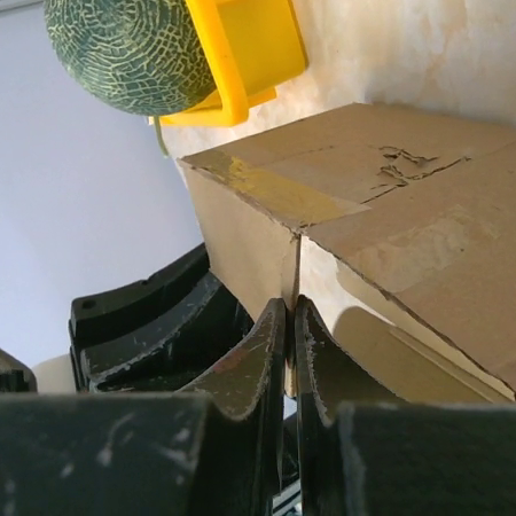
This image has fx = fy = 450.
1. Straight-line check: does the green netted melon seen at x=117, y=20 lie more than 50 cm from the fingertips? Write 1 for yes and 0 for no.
0
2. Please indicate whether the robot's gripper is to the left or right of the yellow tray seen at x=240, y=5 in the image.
Right.
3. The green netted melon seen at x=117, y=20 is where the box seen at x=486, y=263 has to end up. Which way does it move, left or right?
Left.
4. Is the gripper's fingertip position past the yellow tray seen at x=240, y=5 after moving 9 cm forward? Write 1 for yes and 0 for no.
0
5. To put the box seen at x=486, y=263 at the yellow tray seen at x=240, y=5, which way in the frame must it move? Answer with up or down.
Up.
